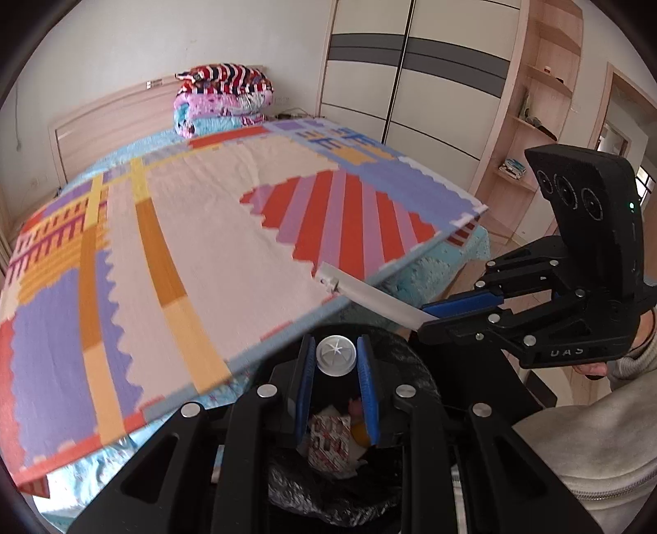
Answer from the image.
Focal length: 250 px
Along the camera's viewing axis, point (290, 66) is 63 inches out.
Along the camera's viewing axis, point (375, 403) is 3 inches out.
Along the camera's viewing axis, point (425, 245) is 10 inches out.
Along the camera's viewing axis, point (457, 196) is 15 inches out.
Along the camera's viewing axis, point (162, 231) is 9 inches out.
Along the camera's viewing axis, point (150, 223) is 9 inches out.
